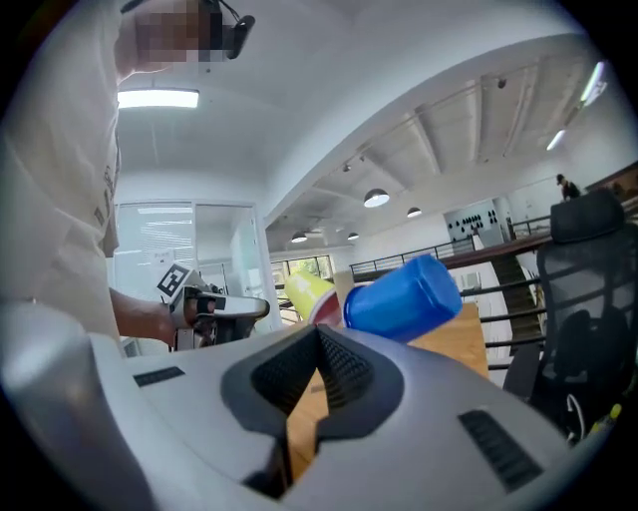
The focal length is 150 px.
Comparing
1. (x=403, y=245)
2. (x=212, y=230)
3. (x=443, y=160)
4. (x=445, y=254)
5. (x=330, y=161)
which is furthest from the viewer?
(x=403, y=245)

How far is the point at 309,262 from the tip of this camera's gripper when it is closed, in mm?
7076

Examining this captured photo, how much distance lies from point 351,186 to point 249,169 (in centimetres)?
344.2

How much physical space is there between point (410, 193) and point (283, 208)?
5.777 metres

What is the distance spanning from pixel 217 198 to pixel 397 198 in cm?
651.5

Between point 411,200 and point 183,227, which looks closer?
point 183,227

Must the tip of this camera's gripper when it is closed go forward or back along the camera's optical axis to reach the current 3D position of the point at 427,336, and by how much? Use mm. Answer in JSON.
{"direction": "forward", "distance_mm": 352}

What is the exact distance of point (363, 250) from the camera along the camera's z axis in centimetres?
779.2

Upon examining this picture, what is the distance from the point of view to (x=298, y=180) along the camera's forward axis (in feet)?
5.740

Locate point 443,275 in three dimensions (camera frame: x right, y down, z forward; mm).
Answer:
(83, 16, 85)

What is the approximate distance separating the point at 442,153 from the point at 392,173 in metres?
1.781

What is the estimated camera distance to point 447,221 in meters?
5.529

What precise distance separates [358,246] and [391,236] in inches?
72.55

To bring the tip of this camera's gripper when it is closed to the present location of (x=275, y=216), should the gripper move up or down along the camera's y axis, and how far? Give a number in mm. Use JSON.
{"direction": "up", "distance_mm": 691}

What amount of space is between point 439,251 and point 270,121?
708.0cm

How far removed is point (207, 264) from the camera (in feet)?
6.323

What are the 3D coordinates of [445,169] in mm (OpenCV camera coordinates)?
(4664, -3117, 4266)

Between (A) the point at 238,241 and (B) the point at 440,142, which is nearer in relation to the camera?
(A) the point at 238,241

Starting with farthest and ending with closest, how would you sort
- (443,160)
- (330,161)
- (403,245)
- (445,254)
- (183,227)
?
(403,245), (445,254), (443,160), (183,227), (330,161)

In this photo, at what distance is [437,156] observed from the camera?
11.833ft

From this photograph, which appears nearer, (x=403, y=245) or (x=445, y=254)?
(x=445, y=254)

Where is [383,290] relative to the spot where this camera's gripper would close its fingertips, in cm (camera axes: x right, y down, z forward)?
(5.3, -2.4, -0.2)

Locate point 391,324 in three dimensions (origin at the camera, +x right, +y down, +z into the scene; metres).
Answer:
(0.050, 0.052, 0.095)

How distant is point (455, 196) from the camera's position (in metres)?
4.563

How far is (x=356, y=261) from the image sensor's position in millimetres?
8118

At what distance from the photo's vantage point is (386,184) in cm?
495.5

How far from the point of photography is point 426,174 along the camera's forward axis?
4.619 metres
